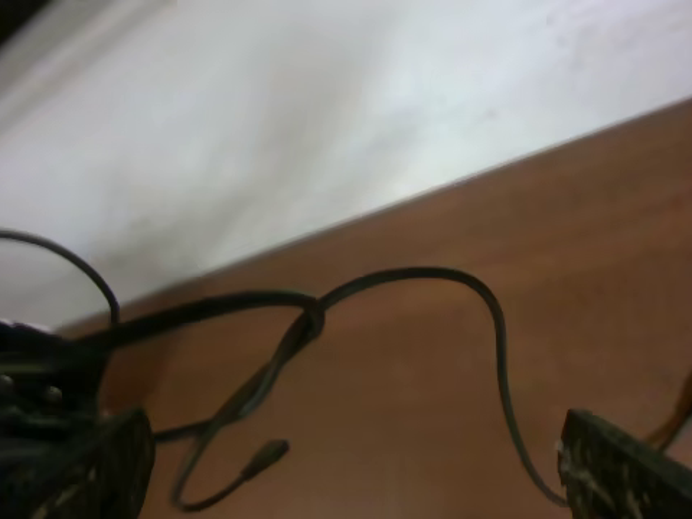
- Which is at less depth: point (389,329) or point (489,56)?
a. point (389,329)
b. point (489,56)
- b
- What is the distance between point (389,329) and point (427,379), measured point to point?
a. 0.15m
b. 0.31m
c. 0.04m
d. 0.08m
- d
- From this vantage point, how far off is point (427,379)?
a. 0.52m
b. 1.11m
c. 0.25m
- a
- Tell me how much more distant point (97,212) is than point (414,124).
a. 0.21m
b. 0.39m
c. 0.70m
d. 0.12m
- d
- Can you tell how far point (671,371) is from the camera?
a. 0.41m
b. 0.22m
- a
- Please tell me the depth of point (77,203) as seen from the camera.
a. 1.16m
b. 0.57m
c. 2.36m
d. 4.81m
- b
